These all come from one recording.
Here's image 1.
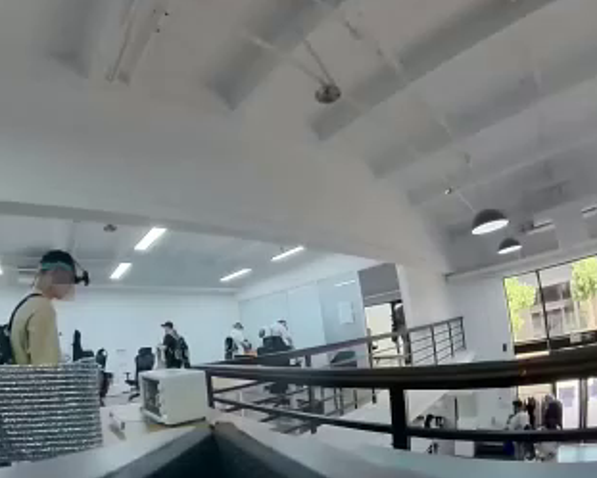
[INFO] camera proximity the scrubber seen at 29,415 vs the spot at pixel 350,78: The scrubber seen at 29,415.
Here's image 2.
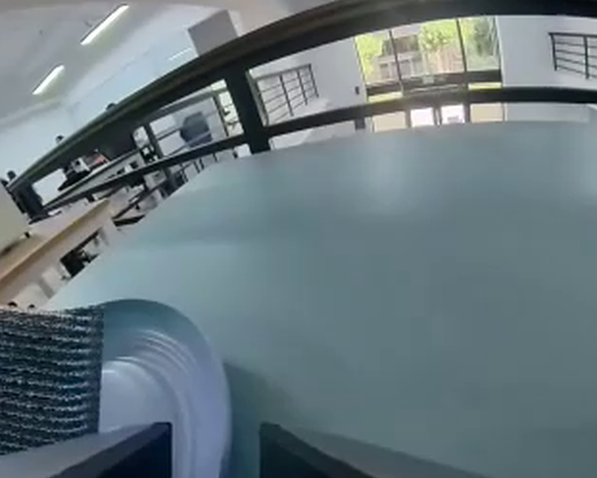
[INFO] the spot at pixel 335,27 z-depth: 0.57 m.
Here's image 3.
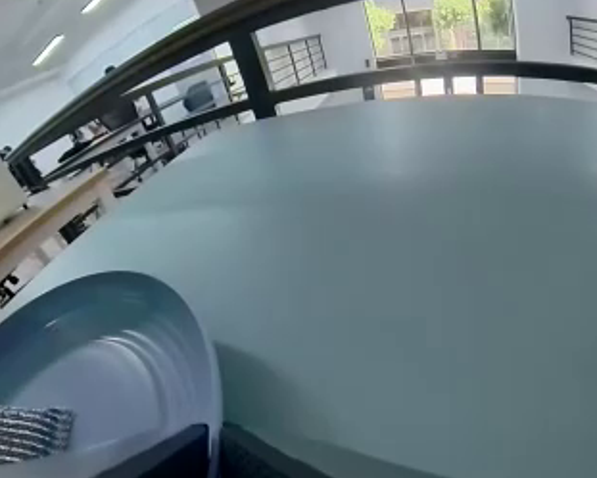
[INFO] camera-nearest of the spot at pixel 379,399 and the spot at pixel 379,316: The spot at pixel 379,399.
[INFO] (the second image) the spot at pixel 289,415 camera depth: 0.14 m.
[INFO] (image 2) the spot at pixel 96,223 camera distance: 0.83 m.
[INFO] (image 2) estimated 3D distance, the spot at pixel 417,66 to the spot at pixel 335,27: 6.06 m.
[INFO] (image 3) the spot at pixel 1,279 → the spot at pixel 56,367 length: 0.71 m.
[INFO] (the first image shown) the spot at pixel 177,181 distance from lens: 2.36 m.
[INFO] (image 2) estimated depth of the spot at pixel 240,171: 0.57 m.
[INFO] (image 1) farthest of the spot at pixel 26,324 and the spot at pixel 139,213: The spot at pixel 139,213.
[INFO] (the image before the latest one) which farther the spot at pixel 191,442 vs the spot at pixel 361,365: The spot at pixel 361,365.
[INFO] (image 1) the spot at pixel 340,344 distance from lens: 3.40 m.
